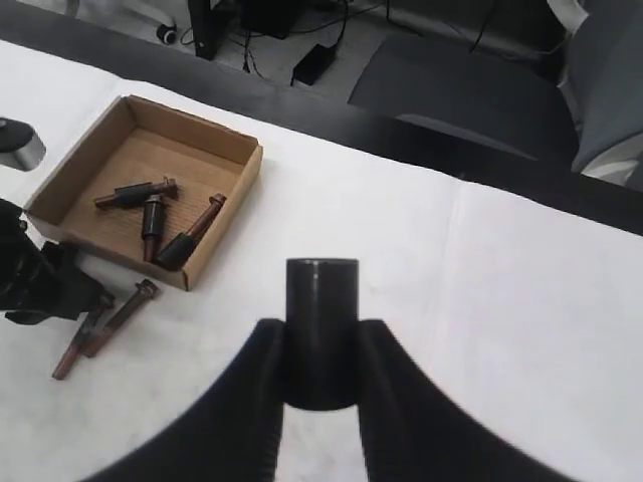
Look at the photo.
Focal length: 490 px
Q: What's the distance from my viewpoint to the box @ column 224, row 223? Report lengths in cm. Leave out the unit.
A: 45.4
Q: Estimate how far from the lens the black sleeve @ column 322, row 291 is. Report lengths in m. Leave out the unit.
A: 0.117
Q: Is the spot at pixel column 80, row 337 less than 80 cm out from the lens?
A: yes
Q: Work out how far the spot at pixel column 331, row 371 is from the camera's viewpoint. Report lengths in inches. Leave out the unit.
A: 4.4
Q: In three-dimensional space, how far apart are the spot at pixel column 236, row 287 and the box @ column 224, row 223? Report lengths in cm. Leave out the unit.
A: 6.0
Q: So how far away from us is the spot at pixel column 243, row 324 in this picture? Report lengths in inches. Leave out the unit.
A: 16.7
